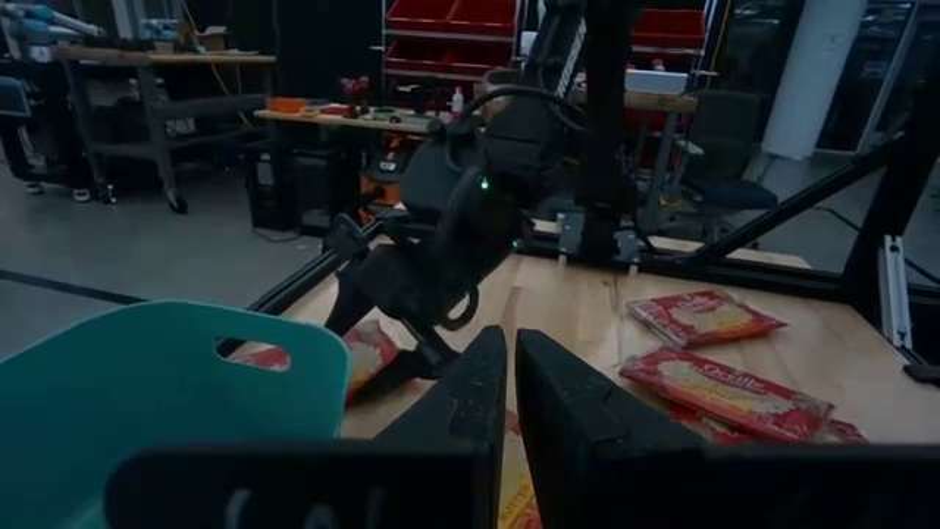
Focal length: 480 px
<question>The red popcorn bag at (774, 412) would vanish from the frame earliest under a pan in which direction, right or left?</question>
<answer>left</answer>
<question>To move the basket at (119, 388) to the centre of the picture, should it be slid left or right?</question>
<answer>right</answer>
